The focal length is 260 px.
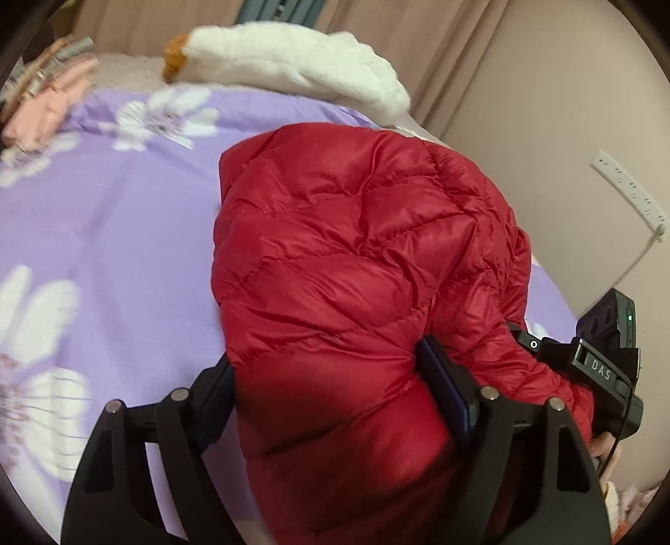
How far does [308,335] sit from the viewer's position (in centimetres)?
8.8

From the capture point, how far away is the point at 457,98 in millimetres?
1150

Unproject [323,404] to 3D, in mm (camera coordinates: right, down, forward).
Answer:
(-4, 43, 77)

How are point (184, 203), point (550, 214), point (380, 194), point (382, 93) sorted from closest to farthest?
point (380, 194) < point (184, 203) < point (382, 93) < point (550, 214)

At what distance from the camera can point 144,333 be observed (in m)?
0.13

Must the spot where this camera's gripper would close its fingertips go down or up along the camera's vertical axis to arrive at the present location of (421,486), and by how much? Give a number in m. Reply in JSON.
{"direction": "down", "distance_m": 0.027}

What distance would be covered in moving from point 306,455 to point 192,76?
2.324ft

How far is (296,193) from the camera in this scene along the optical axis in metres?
0.11

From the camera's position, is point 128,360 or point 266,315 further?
point 128,360

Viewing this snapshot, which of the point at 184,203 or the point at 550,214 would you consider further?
the point at 550,214

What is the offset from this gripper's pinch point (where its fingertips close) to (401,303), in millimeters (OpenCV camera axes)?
(25, -24, -33)

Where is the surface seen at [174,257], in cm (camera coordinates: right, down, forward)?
(-13.2, -1.4, 17.9)

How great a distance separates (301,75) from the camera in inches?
16.17

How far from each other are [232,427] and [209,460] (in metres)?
0.03

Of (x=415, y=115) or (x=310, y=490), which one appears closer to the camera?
(x=310, y=490)

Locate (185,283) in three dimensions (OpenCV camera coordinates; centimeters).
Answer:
(-11.3, 0.6, 16.9)

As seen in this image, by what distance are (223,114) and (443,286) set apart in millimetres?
476

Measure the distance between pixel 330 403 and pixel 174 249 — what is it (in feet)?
0.60

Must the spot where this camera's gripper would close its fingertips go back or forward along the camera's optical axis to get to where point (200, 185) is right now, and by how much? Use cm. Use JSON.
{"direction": "forward", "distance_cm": 12.1}

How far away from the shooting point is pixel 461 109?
1.20 meters

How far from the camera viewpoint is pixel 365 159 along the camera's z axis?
0.12 meters

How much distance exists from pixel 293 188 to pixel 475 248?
0.09 meters

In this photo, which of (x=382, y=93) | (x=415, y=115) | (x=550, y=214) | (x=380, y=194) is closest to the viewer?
(x=380, y=194)

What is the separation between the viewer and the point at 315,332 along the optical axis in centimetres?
8.8

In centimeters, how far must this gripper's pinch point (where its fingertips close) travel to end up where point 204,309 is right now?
9.7

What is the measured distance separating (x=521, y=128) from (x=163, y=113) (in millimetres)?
1404

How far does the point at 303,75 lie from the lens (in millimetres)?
411
